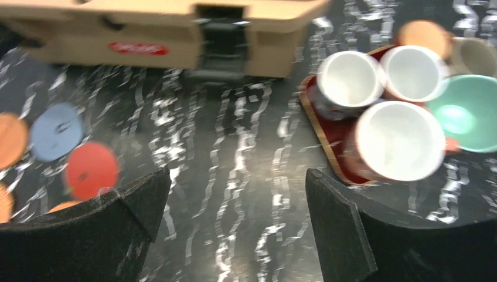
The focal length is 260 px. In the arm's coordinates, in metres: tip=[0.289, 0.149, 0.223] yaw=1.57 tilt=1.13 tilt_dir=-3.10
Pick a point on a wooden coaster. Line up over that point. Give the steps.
Wooden coaster: pixel (13, 126)
Spot straight below the gripper: (255, 194)
Error right in the picture ≈ -0.373 m
Error up in the picture ≈ 0.107 m
Picture right, in the arm's axes = (cos(yaw), sin(yaw)) = (cos(1.57), sin(1.57)) = (0.001, 1.000)
Picture up, in the arm's axes = (-sin(yaw), cos(yaw)) = (-1.000, 0.001)
Move = error right × picture right + error up × picture up = -0.373 × (0.001, 1.000) + 0.107 × (-1.000, 0.001) = (-0.107, -0.373) m
Goal = tip + move = (0.289, 0.149) + (-0.107, -0.373) = (0.182, -0.224) m
Distance to move = √((-0.107)² + (-0.373)²) = 0.388 m
Lined up to begin with (within 0.02 m)? 0.388 ≥ 0.02, so no
